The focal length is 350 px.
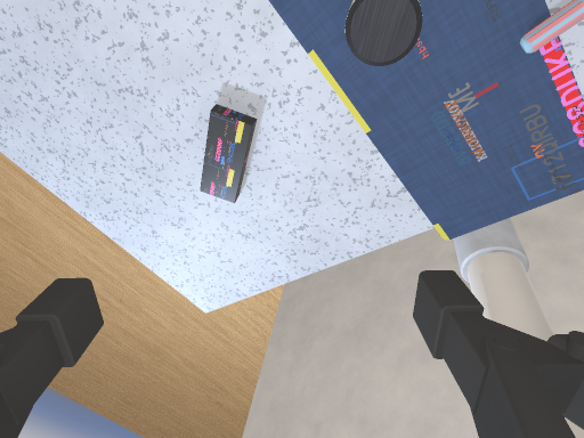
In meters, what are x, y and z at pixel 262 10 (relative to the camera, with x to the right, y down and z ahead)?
(-0.031, -0.223, 0.373)

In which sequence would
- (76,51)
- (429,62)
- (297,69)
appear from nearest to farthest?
(429,62) < (297,69) < (76,51)

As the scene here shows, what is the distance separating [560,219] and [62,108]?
848mm

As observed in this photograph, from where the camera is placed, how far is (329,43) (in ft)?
1.247

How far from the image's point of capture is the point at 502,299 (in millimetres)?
423

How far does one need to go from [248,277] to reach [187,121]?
1.053 ft

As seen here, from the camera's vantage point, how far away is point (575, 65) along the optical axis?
348mm

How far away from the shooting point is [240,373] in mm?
2511

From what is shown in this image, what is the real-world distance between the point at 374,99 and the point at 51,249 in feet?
7.091

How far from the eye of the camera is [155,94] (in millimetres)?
461

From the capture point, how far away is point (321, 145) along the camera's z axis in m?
0.461

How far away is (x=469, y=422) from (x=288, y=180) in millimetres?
436

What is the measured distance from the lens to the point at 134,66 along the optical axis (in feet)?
1.452

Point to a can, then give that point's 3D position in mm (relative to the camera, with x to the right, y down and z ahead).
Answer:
(382, 30), at (64, -133, 244)

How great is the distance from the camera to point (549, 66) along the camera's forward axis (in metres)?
0.353

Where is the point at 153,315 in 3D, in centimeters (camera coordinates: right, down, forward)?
(-88.7, 61.7, 222.2)

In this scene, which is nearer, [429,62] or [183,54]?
[429,62]

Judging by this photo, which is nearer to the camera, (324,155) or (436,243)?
(324,155)

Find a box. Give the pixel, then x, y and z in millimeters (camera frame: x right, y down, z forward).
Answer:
[226, 152], at (-89, -91, 471)
